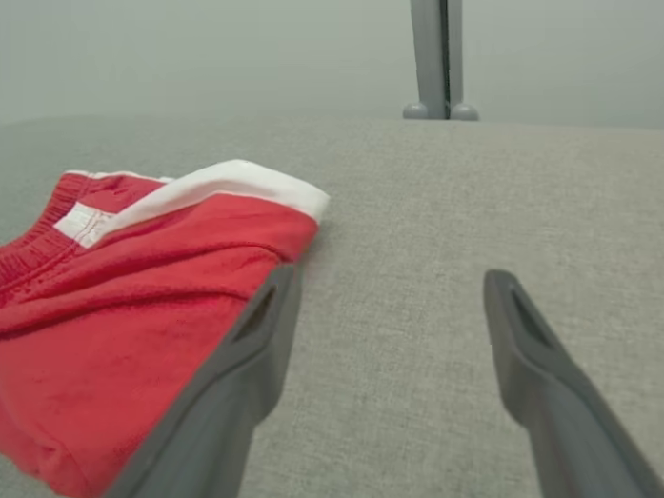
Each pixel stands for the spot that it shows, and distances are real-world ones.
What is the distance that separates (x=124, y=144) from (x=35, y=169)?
74 mm

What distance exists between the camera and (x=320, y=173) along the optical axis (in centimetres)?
33.5

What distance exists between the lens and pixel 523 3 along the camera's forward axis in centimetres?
52.9

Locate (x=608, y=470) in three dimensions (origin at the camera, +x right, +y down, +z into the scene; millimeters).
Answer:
(39, 31, 60)

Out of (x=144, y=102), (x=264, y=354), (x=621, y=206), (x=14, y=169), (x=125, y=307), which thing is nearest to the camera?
(x=264, y=354)

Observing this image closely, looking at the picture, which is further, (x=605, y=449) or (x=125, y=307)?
(x=125, y=307)

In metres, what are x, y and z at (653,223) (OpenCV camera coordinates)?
(0.174, -0.014, 0.233)

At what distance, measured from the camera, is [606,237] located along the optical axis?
9.09 inches

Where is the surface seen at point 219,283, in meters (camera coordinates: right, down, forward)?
(-0.048, 0.015, 0.212)

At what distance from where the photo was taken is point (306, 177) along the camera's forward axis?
33.2 cm

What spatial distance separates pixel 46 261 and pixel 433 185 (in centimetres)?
21.9

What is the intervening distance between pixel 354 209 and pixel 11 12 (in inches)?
34.79

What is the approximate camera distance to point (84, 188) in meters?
0.293

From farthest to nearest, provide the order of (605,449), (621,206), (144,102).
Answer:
(144,102) → (621,206) → (605,449)

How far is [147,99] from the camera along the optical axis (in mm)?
878

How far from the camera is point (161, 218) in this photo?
0.250m

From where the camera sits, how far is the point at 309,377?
206 millimetres

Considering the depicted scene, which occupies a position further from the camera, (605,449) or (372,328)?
(372,328)

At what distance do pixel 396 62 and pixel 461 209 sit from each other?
440 mm

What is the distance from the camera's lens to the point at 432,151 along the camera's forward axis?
339mm

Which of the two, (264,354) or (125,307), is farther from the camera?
(125,307)

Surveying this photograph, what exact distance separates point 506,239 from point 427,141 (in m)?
0.139

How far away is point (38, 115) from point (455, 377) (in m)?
1.102
